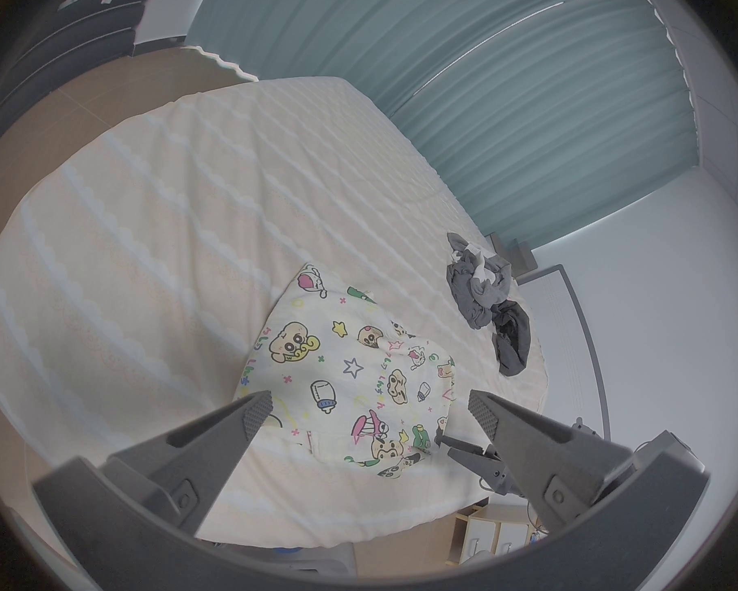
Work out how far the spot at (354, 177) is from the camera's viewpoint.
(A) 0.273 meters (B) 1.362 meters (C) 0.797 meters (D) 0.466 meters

(D)

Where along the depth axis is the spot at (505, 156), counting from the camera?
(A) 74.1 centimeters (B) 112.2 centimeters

(B)

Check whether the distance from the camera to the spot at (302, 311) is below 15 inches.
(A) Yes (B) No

(A)

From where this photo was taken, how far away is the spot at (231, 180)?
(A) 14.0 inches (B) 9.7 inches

(B)

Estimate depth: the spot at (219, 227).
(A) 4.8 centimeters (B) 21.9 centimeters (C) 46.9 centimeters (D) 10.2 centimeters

(B)

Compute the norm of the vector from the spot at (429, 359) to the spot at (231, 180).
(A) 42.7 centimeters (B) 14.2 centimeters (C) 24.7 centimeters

(A)

